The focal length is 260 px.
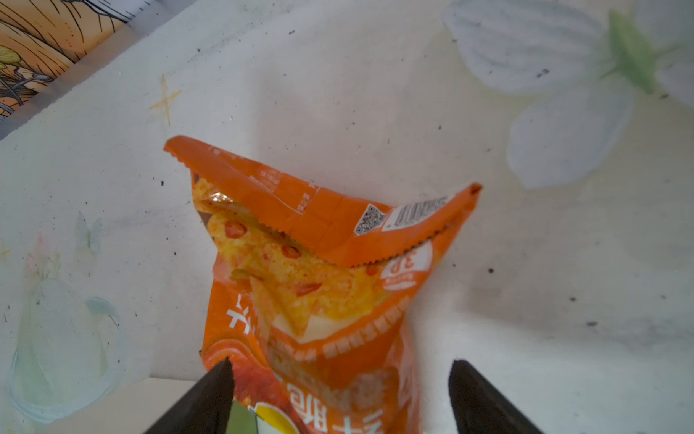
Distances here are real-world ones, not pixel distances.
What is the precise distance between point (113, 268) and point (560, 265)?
309 millimetres

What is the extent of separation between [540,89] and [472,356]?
108 mm

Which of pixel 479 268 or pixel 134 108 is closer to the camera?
pixel 479 268

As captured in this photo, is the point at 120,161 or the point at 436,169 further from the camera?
the point at 120,161

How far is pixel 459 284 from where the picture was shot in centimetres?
11.6

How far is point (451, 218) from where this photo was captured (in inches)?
2.78

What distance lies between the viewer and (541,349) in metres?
0.10

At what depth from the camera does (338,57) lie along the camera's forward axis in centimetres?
13.8

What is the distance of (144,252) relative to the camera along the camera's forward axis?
0.20 m

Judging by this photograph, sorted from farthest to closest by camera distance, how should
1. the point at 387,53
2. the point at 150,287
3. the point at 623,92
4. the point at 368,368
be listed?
the point at 150,287 → the point at 387,53 → the point at 623,92 → the point at 368,368

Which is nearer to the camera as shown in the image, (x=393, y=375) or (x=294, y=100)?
(x=393, y=375)

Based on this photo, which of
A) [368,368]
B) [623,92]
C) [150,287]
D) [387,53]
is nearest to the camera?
[368,368]

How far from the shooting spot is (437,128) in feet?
0.39

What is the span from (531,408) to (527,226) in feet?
0.23

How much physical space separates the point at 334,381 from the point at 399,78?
0.12m

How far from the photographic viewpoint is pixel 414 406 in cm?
9.4

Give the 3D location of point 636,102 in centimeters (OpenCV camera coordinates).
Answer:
(10.3, -3.8, 9.6)

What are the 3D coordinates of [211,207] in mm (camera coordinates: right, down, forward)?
(-55, -3, 102)

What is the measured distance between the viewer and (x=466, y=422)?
79 millimetres

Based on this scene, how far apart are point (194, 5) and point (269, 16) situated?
0.220 feet

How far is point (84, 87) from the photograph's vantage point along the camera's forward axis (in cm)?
22.9

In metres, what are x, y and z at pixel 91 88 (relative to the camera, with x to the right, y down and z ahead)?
(-0.224, -0.105, 0.225)

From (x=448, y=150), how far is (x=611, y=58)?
60mm
